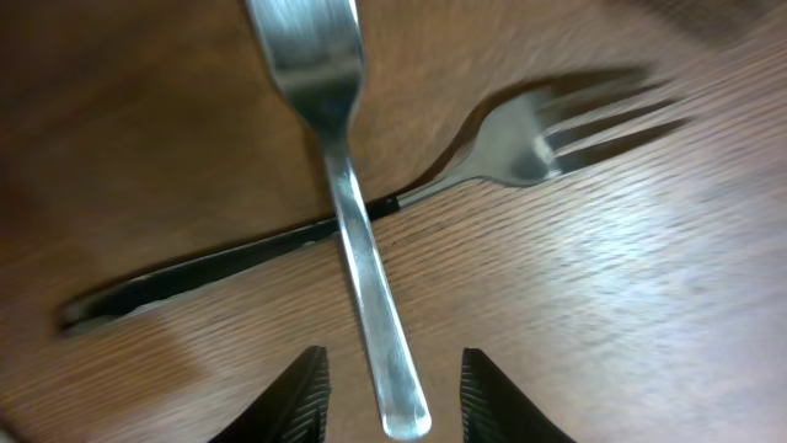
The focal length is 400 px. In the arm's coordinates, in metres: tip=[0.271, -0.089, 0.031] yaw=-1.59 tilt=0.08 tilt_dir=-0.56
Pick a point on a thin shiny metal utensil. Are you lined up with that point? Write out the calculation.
Thin shiny metal utensil: at (308, 28)
Where the gripper would land: (385, 283)
Gap right in the image ≈ -0.020 m
Gap up in the image ≈ 0.076 m
Image right, in the arm's axes = (cos(yaw), sin(yaw)) = (cos(-1.59), sin(-1.59)) = (-0.019, -1.000)
Image up, in the arm's axes = (-sin(yaw), cos(yaw)) = (1.000, -0.019)
Move = gap right × image right + gap up × image up = -0.020 × (-0.019, -1.000) + 0.076 × (1.000, -0.019) = (0.076, 0.019) m
New position = tip + move = (0.271, -0.089) + (0.076, 0.019) = (0.347, -0.070) m
Distance to move = √(0.076² + 0.019²) = 0.078 m
Lined up (within 0.02 m)? 0.078 ≥ 0.02, so no
